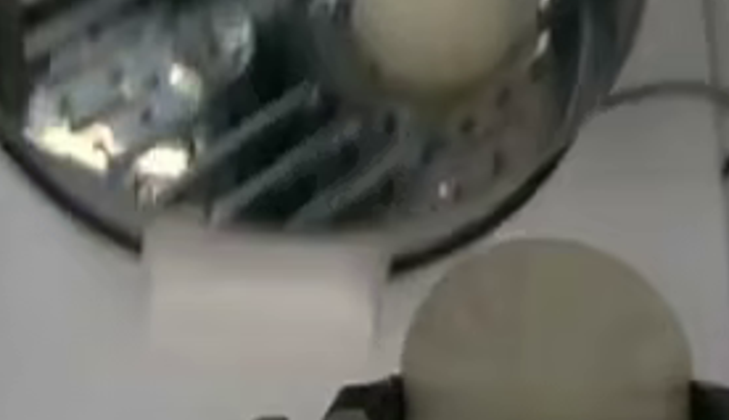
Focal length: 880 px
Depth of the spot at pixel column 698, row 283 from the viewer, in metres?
0.540 m
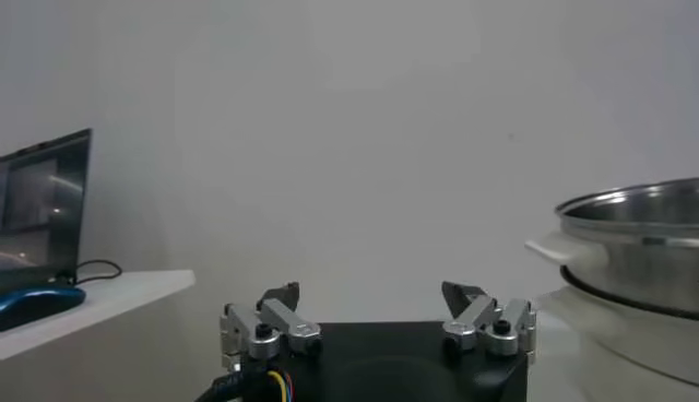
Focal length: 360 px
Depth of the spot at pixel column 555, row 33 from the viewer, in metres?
0.607 m
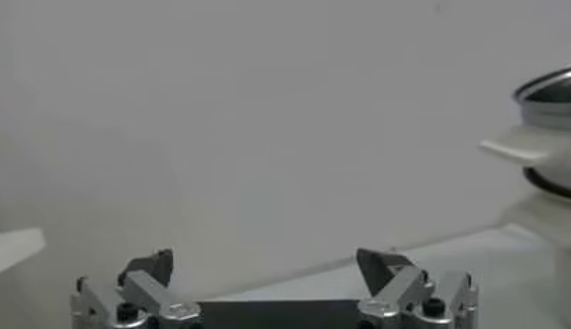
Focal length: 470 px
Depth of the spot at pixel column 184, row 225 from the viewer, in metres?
0.677 m
